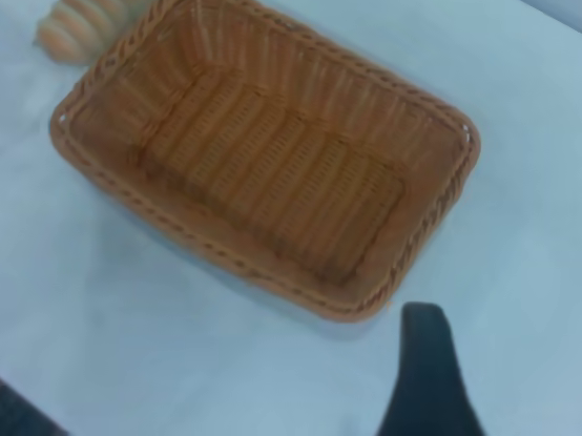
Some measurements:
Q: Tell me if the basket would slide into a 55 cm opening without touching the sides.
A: Yes
